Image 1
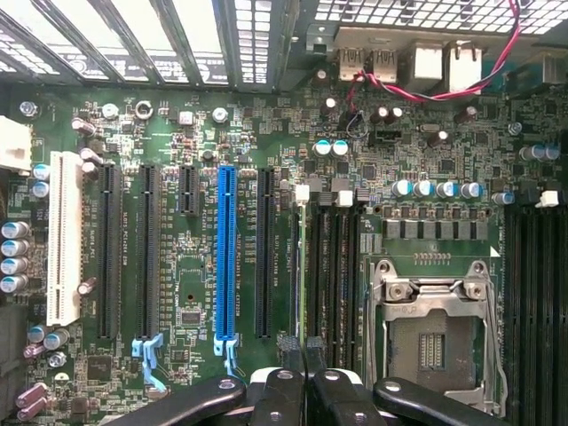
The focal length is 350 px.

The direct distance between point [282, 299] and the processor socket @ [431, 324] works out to 0.085m.
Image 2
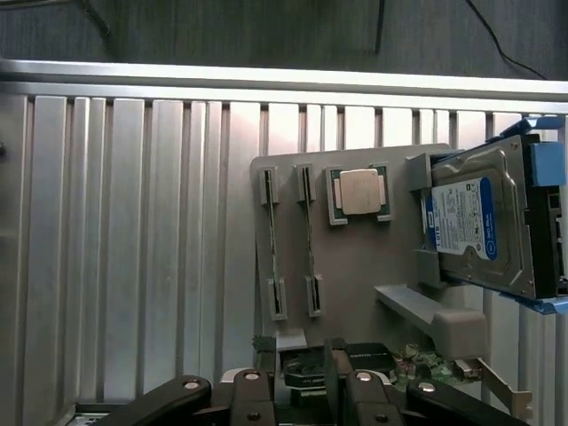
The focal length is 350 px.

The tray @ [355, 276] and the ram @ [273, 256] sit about 0.086m from each other.
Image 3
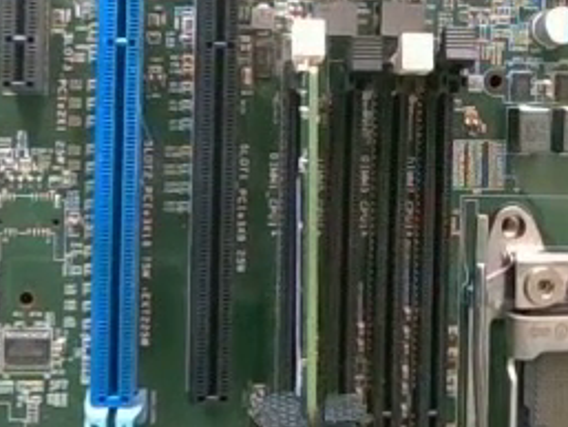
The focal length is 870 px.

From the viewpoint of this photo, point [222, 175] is 0.188m away.
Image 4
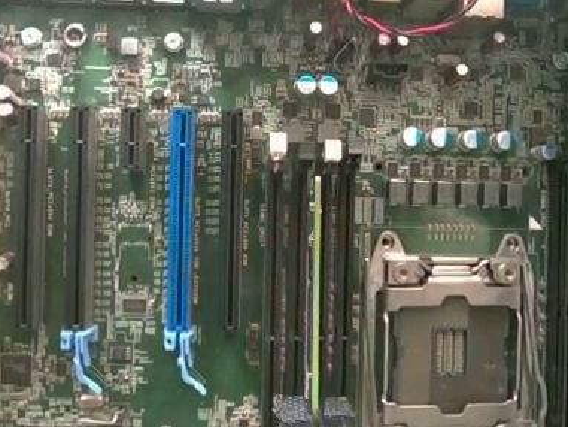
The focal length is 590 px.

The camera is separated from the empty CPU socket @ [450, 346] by 0.255m.
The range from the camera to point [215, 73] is 0.247m.
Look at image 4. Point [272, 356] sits 0.248m from the camera.
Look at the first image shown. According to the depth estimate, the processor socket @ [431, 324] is 0.196m from the camera.
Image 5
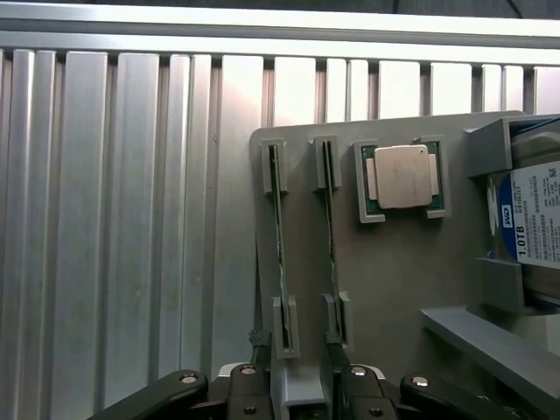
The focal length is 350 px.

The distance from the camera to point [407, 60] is 0.263m.
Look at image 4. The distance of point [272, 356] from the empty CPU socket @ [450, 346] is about 0.077m.
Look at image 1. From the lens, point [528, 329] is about 0.200m away.
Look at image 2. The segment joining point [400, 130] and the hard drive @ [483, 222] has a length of 0.151m.
